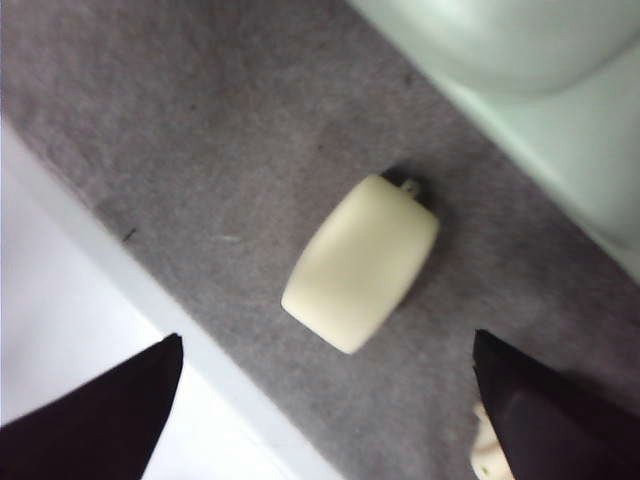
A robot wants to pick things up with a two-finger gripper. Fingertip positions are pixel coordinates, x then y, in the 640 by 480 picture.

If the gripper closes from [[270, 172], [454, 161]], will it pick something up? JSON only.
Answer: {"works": false, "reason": "slips"}

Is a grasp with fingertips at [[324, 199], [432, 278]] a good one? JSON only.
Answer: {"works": true}

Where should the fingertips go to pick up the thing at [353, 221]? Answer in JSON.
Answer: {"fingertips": [[303, 212], [428, 300]]}

